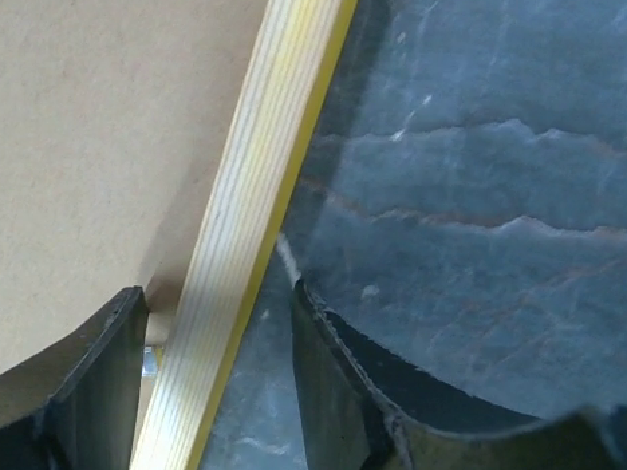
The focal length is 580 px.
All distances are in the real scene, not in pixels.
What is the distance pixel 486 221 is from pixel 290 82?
0.056 m

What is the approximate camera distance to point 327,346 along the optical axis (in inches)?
4.04

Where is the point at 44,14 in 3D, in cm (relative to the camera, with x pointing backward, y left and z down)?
(-13.8, 6.8, -5.6)

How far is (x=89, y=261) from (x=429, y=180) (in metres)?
0.091

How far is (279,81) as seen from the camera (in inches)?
5.26

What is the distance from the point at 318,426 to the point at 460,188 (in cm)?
6.7

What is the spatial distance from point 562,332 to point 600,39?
6.5 cm

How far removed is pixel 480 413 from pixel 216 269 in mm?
86

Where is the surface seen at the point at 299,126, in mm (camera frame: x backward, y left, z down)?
(-136, 4, -25)

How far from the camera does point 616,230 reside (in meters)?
0.138

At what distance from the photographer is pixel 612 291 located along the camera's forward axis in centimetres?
14.1

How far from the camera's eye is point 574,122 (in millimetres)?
134

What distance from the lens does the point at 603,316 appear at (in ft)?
0.468

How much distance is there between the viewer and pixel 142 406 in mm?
162

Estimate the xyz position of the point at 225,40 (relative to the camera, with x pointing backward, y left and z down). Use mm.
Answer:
(-133, 21, -45)

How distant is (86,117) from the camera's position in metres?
0.143

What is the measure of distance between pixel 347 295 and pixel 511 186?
0.046 meters

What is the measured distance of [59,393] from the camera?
7.6cm
